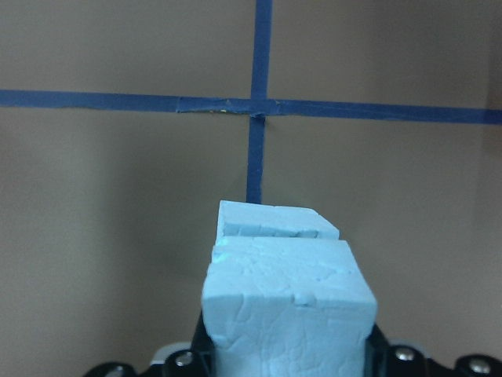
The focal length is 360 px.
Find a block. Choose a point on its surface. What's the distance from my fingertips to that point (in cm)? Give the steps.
Where the fingertips would meet: pixel (281, 320), depth ≈ 16.0 cm
Block: pixel (290, 302), depth ≈ 12.1 cm
Ahead = object depth - fingertip depth = 12.1 - 16.0 = -3.9 cm
Right of the fingertips ≈ 0.0 cm
Down from the fingertips ≈ -2.0 cm
Total distance = sqrt(ahead^2 + right^2 + down^2) = sqrt((-3.9)^2 + 0.0^2 + (-2.0)^2) = 4.4 cm
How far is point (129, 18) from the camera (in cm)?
21.5
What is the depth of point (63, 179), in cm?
22.4
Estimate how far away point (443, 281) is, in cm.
24.9
